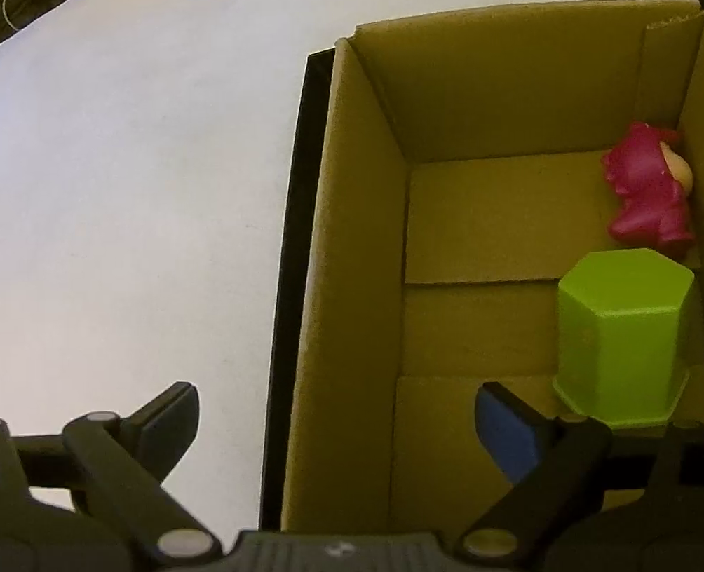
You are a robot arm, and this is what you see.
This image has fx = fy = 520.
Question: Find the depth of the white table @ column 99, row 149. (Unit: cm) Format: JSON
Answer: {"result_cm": 39}

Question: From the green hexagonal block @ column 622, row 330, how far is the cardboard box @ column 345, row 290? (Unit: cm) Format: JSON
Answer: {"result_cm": 9}

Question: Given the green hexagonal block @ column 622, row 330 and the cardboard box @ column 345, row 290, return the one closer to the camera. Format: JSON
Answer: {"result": "green hexagonal block"}

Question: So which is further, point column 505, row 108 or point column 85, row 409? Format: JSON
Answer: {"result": "point column 85, row 409"}

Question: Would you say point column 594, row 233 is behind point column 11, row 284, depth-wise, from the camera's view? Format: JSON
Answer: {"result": false}

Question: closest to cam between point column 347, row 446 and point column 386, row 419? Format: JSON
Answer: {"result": "point column 347, row 446"}

